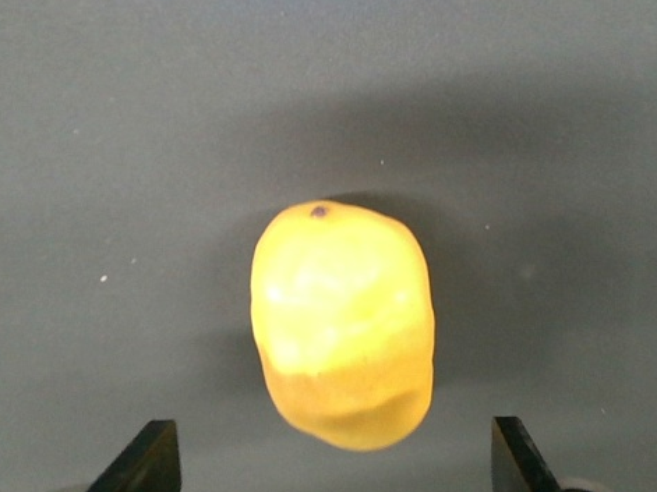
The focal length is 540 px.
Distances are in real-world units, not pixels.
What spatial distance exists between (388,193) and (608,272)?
87 mm

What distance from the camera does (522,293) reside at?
19.5 cm

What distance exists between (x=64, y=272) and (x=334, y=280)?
0.106m

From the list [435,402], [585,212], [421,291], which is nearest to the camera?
[421,291]

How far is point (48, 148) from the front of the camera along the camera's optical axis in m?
0.180

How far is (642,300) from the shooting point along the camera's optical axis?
194 millimetres

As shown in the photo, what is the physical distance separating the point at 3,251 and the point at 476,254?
165 mm

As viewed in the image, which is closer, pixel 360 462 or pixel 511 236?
pixel 511 236

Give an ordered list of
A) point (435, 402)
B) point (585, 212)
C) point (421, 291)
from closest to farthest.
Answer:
point (421, 291), point (585, 212), point (435, 402)

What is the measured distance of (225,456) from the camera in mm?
228

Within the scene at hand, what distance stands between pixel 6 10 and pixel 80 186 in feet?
0.178

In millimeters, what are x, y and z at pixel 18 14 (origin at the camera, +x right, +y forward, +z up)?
(-90, 165, 68)

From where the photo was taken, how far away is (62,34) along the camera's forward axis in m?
0.166

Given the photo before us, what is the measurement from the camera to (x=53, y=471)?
0.767 ft

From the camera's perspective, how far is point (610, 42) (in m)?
0.161

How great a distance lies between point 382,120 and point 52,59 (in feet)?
0.334

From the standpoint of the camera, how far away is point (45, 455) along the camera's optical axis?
0.755 feet

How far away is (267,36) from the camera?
16.4 centimetres

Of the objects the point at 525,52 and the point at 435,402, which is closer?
the point at 525,52

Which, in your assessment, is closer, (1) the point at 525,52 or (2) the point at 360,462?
(1) the point at 525,52

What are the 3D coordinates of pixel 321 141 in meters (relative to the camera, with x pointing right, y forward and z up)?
(-0.002, 0.176, 0.034)

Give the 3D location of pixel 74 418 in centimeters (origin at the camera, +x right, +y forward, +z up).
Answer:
(-10.1, 22.3, -6.9)

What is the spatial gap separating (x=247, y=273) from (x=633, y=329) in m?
0.148
